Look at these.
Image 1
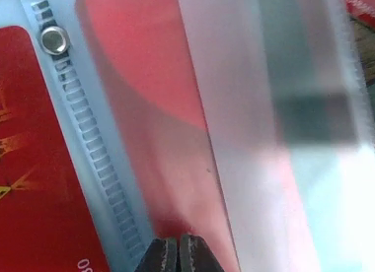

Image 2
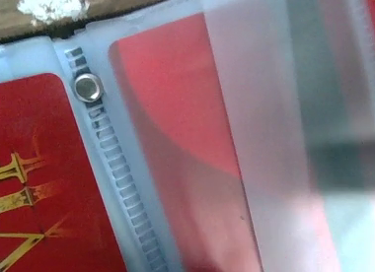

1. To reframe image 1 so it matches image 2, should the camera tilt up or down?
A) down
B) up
B
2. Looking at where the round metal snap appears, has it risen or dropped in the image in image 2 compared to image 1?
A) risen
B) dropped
B
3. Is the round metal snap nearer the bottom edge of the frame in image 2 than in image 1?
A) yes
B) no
A
